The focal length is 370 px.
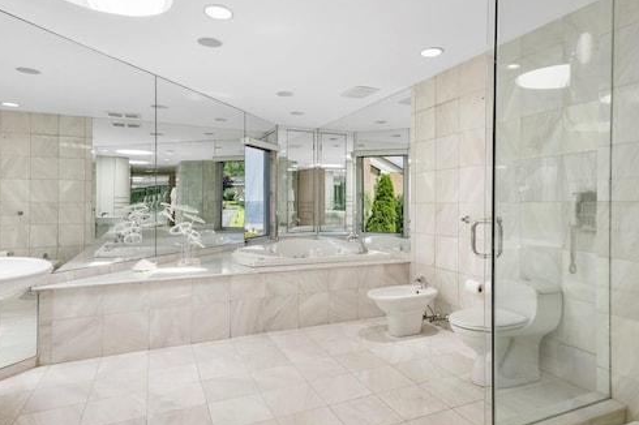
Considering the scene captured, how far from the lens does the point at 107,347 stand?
3019mm

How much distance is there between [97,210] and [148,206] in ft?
1.72

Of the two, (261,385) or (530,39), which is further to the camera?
(261,385)

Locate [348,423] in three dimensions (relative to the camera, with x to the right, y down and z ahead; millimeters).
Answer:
(165, 1160, 2079)

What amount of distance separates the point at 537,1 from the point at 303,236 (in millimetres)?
4088

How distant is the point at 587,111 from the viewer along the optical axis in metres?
2.04

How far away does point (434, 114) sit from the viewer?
3628 mm

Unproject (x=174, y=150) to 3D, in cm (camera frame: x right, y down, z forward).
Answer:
(-158, -68, 410)

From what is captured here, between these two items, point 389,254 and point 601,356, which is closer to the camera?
point 601,356

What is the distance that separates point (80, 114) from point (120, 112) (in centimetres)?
41

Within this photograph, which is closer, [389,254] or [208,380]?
[208,380]

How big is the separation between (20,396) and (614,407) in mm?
3445

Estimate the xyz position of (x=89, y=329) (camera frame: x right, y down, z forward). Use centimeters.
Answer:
(-179, 91, 296)

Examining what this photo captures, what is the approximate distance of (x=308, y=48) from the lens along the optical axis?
2.91m

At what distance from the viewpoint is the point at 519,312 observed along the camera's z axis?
2047 millimetres

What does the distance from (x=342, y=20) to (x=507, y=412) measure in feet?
8.10

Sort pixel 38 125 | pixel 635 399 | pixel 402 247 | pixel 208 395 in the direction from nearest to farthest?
pixel 635 399, pixel 208 395, pixel 38 125, pixel 402 247

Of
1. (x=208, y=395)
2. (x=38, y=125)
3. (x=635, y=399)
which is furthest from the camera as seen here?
(x=38, y=125)

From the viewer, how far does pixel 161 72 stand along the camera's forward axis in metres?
3.50

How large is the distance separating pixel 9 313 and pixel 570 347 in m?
3.64

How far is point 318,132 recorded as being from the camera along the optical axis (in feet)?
18.4

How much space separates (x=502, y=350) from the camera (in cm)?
182

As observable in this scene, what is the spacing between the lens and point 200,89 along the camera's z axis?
399cm
